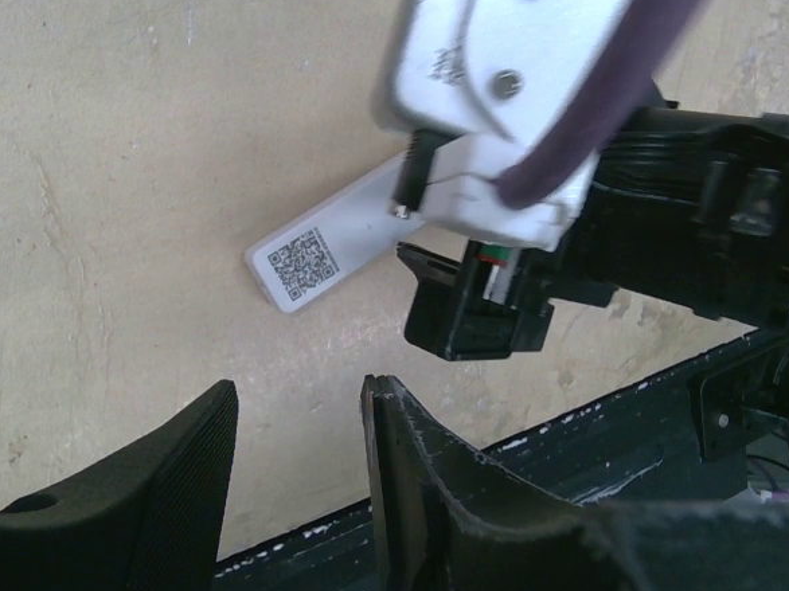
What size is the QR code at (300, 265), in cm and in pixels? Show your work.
Actual size ≈ 2.7 cm
Opposite edges: (280, 278), (328, 249)
Size in pixels = √((328 - 280)² + (278 - 249)²) = 56 px
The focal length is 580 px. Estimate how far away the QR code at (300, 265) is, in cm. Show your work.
Distance = focal length × actual size / size in pixels = 580 × 2.7 / 56 = 28.0 cm
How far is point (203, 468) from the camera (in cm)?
10.0
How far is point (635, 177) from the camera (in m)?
0.160
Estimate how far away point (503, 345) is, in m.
0.189
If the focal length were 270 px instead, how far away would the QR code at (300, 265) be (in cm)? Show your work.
Distance = focal length × actual size / size in pixels = 270 × 2.7 / 56 = 13.0 cm
